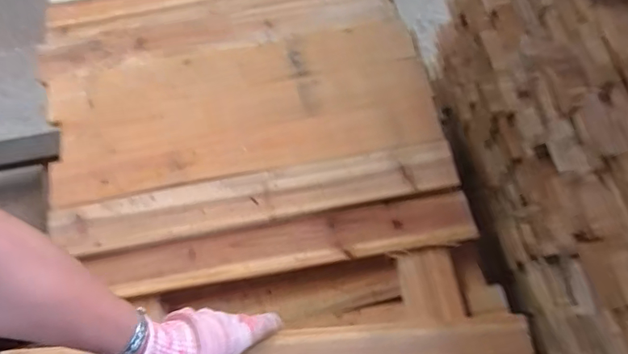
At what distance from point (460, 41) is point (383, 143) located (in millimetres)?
461

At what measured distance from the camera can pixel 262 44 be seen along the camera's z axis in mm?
679

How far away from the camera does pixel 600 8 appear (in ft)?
1.583

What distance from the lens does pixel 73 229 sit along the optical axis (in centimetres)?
58.9

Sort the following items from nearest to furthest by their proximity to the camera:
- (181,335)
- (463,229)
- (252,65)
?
(181,335), (463,229), (252,65)

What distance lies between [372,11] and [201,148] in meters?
0.317

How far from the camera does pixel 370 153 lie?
0.612 metres

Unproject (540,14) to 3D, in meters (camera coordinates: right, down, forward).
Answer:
(0.292, -0.209, 0.609)

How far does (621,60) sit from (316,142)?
344 mm

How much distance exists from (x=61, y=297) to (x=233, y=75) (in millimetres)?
382

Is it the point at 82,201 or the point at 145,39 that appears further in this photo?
the point at 145,39

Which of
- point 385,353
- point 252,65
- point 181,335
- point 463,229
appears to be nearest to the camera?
point 181,335

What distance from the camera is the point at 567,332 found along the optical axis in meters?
0.652

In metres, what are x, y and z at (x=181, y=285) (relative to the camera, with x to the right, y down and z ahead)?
(-0.162, 0.132, 0.576)

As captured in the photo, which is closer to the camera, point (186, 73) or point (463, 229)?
point (463, 229)

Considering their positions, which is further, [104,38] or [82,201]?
[104,38]

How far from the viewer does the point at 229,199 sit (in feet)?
1.959

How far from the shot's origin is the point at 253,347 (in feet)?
1.681

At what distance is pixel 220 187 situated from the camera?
0.603 meters

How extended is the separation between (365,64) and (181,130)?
0.878ft

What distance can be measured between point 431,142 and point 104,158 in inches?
16.91

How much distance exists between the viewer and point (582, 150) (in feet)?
1.861

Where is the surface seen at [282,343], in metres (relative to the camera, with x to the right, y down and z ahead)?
(-0.034, 0.182, 0.517)
